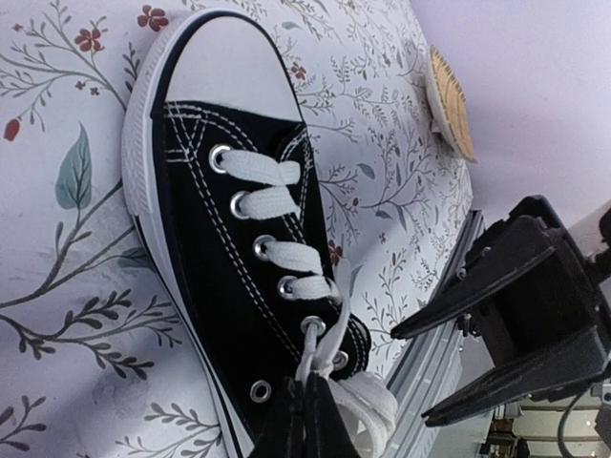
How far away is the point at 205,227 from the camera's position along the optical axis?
0.332ft

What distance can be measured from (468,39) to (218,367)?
0.65 m

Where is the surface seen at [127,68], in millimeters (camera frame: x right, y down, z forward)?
(-74, -66, 113)

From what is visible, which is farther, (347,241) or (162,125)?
(347,241)

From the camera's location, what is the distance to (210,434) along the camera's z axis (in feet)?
0.40

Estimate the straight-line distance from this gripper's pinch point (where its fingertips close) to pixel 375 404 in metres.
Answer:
0.03

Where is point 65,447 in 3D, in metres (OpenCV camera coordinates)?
(-0.084, 0.079, 0.075)

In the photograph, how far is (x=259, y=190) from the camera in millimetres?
109

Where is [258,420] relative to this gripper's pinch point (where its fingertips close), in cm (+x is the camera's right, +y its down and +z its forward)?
(-1.7, 2.1, 1.1)

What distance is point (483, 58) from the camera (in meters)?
0.49

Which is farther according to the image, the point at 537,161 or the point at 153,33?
the point at 537,161

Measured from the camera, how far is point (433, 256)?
34.7 cm

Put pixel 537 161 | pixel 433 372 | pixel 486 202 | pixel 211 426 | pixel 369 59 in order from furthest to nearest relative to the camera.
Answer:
pixel 486 202 > pixel 537 161 > pixel 433 372 > pixel 369 59 > pixel 211 426

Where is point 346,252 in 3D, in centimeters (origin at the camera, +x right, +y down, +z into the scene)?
(2.9, 1.8, 21.5)

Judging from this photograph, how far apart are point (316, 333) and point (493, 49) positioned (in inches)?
24.37

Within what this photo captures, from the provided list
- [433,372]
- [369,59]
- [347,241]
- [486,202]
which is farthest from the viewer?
[486,202]

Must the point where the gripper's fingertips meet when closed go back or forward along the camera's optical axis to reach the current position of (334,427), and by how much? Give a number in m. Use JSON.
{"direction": "back", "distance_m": 0.029}

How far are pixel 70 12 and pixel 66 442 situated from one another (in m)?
0.17

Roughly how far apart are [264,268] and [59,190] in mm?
79

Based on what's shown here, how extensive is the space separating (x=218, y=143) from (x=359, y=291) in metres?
0.16

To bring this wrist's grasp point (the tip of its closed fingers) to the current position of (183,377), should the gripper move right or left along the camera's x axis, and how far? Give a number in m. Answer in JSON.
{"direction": "left", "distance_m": 0.049}

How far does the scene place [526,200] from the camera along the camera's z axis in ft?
0.45

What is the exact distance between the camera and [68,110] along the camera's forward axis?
0.09 metres

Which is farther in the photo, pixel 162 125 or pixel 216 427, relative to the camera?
pixel 216 427

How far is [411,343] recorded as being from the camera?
11.20 inches

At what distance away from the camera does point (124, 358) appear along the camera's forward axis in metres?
0.10

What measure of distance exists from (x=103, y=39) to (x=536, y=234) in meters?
0.20
